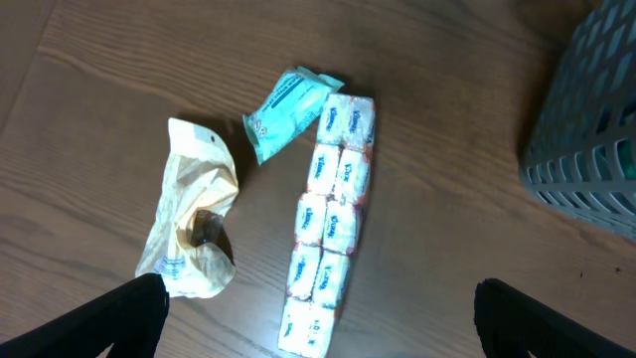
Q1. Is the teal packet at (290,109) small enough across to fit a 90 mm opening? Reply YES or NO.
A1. YES

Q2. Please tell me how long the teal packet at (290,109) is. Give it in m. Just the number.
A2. 0.115

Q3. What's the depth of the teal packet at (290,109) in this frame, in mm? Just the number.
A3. 369

